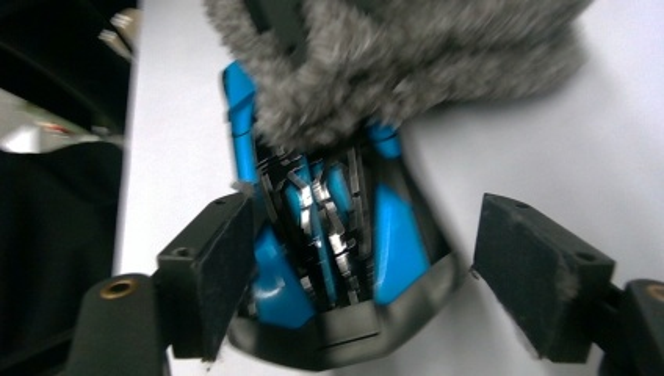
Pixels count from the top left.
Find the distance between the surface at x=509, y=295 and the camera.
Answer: Approximately 73 mm.
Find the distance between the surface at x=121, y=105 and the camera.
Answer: Approximately 427 mm.
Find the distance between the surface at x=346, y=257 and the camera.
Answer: Approximately 103 mm.
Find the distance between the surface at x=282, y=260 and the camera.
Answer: Approximately 104 mm.
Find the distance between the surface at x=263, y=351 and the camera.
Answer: Approximately 99 mm.
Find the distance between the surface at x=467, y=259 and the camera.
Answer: Approximately 114 mm.
